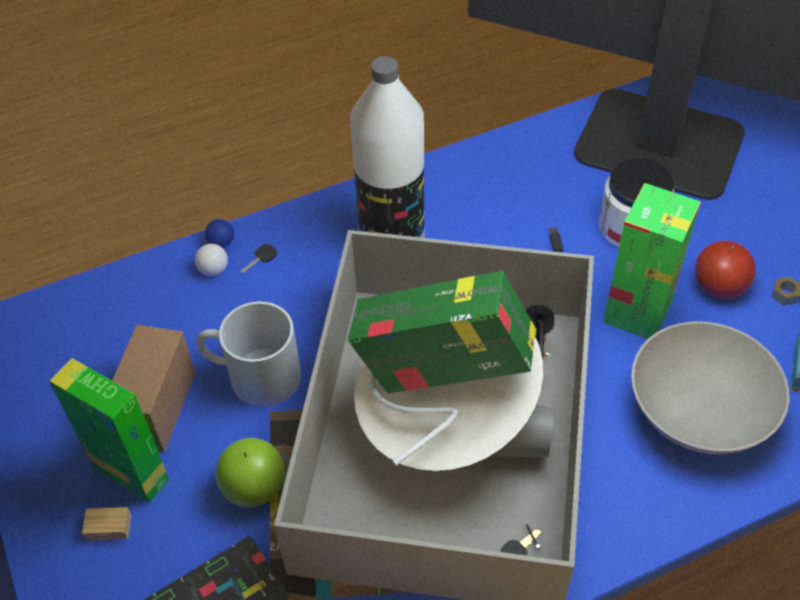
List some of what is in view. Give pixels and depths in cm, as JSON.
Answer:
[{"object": "USB stick", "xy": [555, 240], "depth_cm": 144.5}, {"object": "key", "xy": [262, 256], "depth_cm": 144.7}]

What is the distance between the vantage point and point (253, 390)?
1278mm

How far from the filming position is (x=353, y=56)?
296.3cm

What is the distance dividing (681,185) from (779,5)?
0.928ft

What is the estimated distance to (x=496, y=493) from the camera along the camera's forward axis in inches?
48.10

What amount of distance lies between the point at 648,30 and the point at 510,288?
507 millimetres

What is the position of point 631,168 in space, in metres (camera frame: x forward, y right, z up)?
(1.406, 0.304, 0.173)

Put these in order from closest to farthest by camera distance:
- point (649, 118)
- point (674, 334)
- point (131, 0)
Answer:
point (674, 334)
point (649, 118)
point (131, 0)

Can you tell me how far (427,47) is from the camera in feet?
9.78

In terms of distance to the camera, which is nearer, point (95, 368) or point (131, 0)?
point (95, 368)

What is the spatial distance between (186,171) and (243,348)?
4.805ft

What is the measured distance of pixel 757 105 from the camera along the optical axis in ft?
5.29

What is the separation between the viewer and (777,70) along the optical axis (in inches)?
54.59

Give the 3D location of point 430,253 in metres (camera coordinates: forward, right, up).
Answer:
(1.319, 0.038, 0.057)

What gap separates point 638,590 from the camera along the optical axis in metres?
2.00

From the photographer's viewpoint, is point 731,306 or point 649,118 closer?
point 731,306

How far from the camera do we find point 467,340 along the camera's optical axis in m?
1.11

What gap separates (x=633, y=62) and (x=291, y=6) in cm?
99.2
